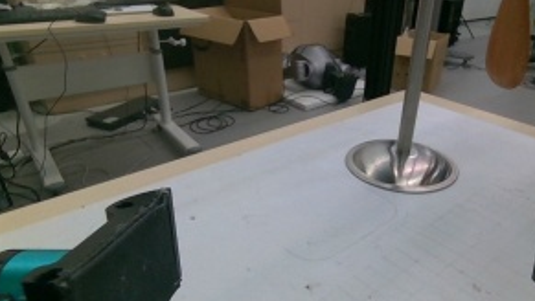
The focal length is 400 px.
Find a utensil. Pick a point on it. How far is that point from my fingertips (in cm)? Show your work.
Where the fingertips would meet: pixel (350, 213), depth: about 11.4 cm
Utensil: pixel (510, 22), depth: about 41.8 cm
Forward = object depth - fingertip depth = 41.8 - 11.4 = 30.4 cm
Right of the fingertips: about 19.4 cm
Down from the fingertips: about -18.1 cm
Total distance = sqrt(forward^2 + right^2 + down^2) = sqrt(30.4^2 + 19.4^2 + (-18.1)^2) = 40.4 cm
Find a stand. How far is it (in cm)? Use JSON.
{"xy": [401, 164], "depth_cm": 52.9}
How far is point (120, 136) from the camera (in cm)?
208.4
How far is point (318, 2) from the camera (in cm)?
323.5
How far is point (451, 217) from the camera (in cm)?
44.1
